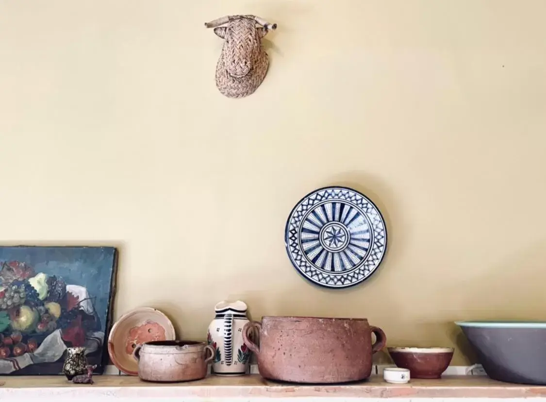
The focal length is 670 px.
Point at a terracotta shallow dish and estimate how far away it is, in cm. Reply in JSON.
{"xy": [137, 336], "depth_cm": 199.2}
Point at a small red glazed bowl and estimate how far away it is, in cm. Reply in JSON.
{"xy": [422, 360], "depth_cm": 187.1}
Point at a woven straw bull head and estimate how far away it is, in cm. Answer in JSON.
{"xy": [240, 53], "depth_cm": 205.5}
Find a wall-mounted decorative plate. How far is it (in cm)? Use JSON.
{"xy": [336, 237], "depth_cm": 207.2}
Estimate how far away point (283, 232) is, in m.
2.091
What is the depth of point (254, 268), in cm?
206.6
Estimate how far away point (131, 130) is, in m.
2.154
